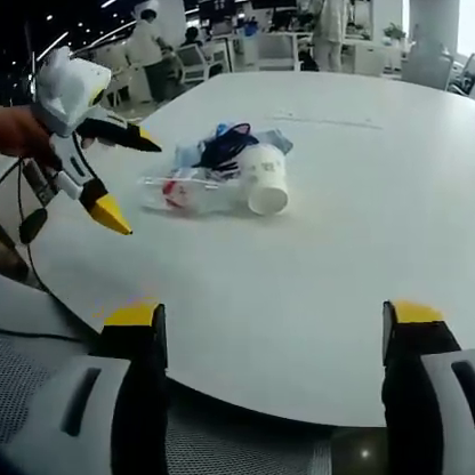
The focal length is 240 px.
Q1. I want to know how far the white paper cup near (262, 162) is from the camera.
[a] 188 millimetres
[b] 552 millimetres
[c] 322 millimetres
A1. c

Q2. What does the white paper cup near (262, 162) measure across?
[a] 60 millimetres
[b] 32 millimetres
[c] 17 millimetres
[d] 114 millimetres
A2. a

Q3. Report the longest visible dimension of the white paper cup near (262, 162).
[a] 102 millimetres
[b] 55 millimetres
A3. a

